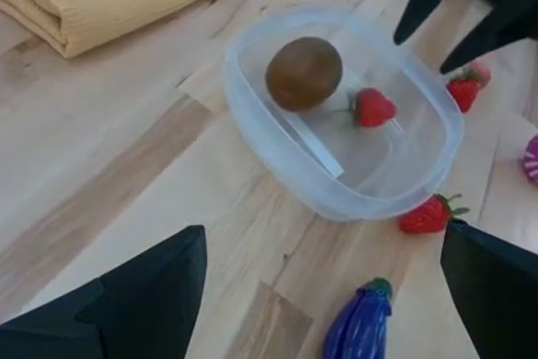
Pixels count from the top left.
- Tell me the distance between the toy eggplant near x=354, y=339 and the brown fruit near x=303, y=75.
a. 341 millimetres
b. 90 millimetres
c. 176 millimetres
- c.
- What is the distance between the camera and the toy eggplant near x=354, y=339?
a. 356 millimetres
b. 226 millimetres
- b.
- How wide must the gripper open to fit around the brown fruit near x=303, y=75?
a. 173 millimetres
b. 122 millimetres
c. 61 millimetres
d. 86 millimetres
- c.
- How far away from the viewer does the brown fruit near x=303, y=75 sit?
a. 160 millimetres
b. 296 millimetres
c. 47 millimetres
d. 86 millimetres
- b.
